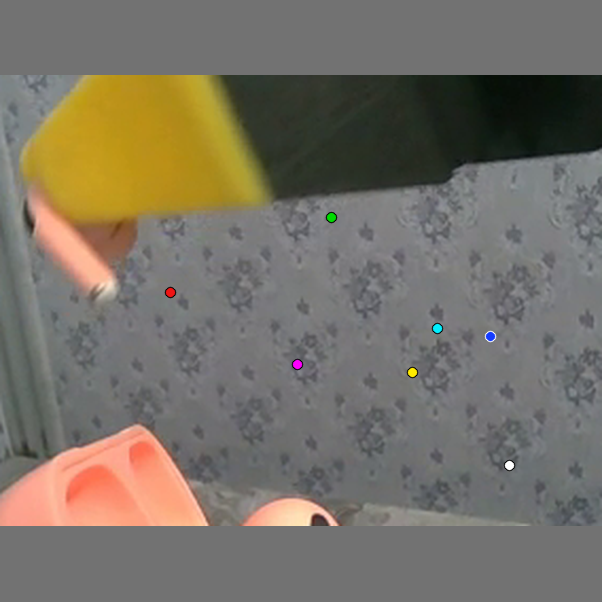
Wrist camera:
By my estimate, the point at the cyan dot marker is 680 mm from the camera.
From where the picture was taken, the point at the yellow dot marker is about 698 mm away.
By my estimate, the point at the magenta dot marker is 733 mm from the camera.
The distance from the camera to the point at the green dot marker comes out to 686 mm.
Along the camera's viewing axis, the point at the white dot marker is 689 mm out.
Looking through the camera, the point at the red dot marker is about 757 mm away.
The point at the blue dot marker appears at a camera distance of 667 mm.
